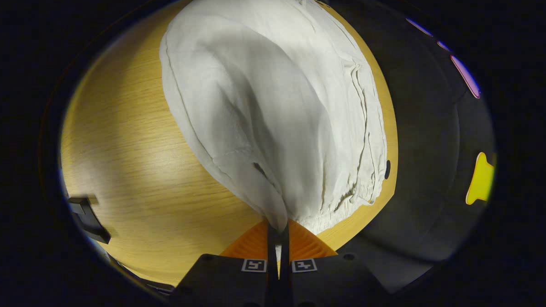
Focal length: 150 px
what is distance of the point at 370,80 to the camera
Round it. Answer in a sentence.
The distance between the lens and the point at 370,80 is 24 centimeters.
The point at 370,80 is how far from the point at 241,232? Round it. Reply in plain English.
Straight-line distance, the point at 241,232 to the point at 370,80: 39 centimeters.
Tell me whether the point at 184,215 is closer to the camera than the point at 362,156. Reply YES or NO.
YES
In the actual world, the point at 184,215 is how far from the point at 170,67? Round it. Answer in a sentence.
The real-world distance between the point at 184,215 and the point at 170,67 is approximately 14 centimeters.
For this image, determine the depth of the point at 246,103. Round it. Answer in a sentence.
Judging by eye, the point at 246,103 is 11 centimeters from the camera.
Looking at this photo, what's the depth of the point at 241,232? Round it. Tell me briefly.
The point at 241,232 sits 12 centimeters from the camera.
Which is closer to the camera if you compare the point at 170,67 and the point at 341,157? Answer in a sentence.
Depth-wise, of the point at 170,67 and the point at 341,157, the nearer is the point at 170,67.
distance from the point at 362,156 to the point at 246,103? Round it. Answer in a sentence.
The 3D distance between the point at 362,156 and the point at 246,103 comes to 20 centimeters.
